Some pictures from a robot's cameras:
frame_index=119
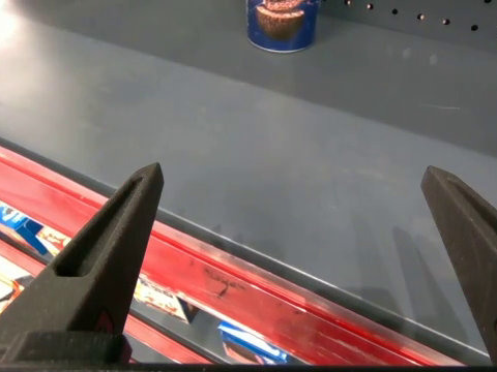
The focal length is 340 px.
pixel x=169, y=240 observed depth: 18.2 cm
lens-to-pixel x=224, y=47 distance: 29.1 cm
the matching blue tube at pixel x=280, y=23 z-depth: 28.5 cm
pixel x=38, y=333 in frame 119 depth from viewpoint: 6.3 cm
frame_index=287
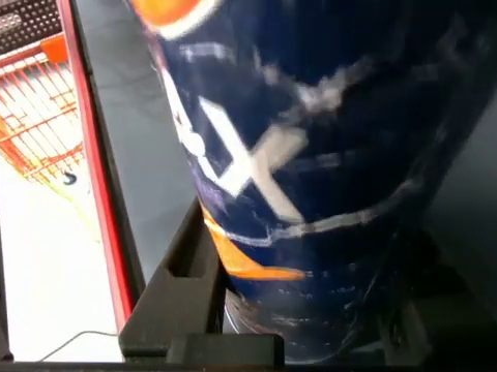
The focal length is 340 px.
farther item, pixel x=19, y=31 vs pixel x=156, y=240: pixel x=19, y=31
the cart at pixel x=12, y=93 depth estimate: 65.2 cm
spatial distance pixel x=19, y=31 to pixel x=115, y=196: 55.1 cm
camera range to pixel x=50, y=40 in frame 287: 62.4 cm
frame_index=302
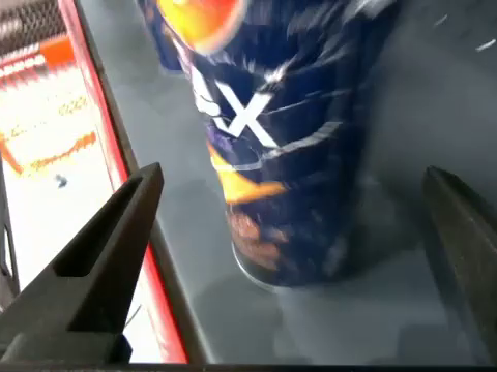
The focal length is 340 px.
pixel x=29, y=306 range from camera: 7.1 cm
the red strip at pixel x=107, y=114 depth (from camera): 29.3 cm
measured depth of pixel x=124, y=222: 9.3 cm
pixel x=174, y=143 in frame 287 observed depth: 24.4 cm
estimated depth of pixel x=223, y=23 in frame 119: 31.6 cm
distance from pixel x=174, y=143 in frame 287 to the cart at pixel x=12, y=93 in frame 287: 57.7 cm
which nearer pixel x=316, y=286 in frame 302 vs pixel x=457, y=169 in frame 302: pixel x=316, y=286 in frame 302
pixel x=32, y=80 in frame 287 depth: 65.2 cm
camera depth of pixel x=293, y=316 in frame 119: 16.4 cm
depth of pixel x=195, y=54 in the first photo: 28.7 cm
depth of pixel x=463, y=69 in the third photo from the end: 25.6 cm
